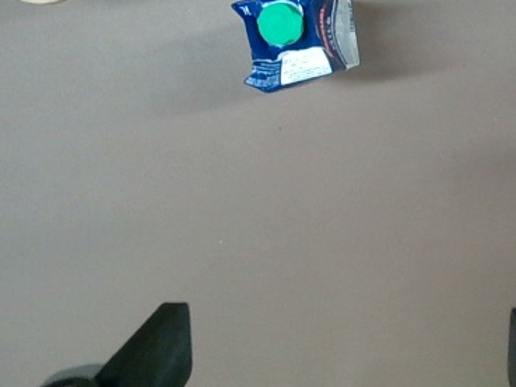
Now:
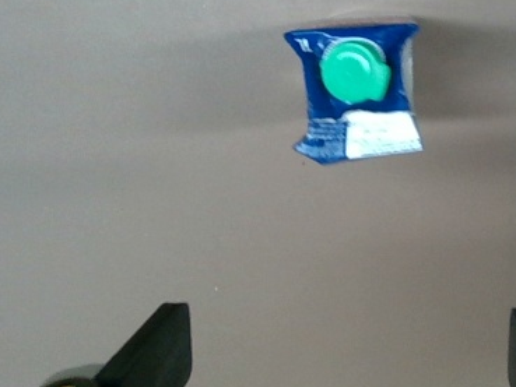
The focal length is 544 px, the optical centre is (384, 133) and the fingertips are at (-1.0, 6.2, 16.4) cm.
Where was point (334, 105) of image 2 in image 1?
[271, 49]
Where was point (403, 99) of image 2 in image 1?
[316, 39]
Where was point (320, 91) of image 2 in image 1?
[260, 41]
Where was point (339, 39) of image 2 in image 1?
[268, 3]
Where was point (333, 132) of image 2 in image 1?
[272, 69]
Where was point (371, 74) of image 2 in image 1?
[291, 23]
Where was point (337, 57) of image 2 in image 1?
[268, 15]
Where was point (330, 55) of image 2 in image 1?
[263, 14]
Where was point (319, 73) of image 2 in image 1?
[257, 28]
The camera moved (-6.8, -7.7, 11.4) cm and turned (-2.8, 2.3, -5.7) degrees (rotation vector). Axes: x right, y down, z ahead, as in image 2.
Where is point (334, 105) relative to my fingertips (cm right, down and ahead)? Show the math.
In image 1: (271, 49)
Lens distortion: small
Corrected for the turn = (271, 49) rotated by (2.8, -2.3, 5.7) degrees = (257, 9)
Parallax in y = 9 − 105 = -96 px
Pixels from centre = 9 − 133 = -124 px
Depth = (focal length × move down − pixels from centre × move ahead) ÷ parallax = (544 × (-7.7) − (-124) × 11.4) ÷ (-96) = (-4188.8 − (-1413.6)) ÷ (-96) = -2775.2 ÷ (-96) = 28.9 cm
Right of the camera = (x − centre x) × depth ÷ focal length = (334 − 384) × 28.9 ÷ 544 = -2.7 cm
Down from the camera = (y − centre y) × depth ÷ focal length = (105 − 133) × 28.9 ÷ 544 = -1.5 cm
Offset = (right, down, depth) − fingertips = (-2.7, -1.5, 28.9) − (-1.0, 6.2, 16.4) = (-1.7, -7.7, 12.5) cm
Between the fingers? no
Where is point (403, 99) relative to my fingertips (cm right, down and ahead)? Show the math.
In image 1: (316, 39)
Lens distortion: small
Corrected for the turn = (316, 39) rotated by (2.8, -2.3, 5.7) degrees = (304, 3)
Parallax in x = 304 − 403 = -99 px
Pixels from centre = 304 − 384 = -80 px
Depth = (focal length × move right − pixels from centre × move ahead) ÷ parallax = (544 × (-6.8) − (-80) × 11.4) ÷ (-99) = (-3699.2 − (-912)) ÷ (-99) = -2787.2 ÷ (-99) = 28.2 cm
Right of the camera = (x − centre x) × depth ÷ focal length = (403 − 384) × 28.2 ÷ 544 = 1.0 cm
Down from the camera = (y − centre y) × depth ÷ focal length = (99 − 133) × 28.2 ÷ 544 = -1.8 cm
Offset = (right, down, depth) − fingertips = (1.0, -1.8, 28.2) − (-1.0, 6.2, 16.4) = (2.0, -8.0, 11.8) cm
Between the fingers? no
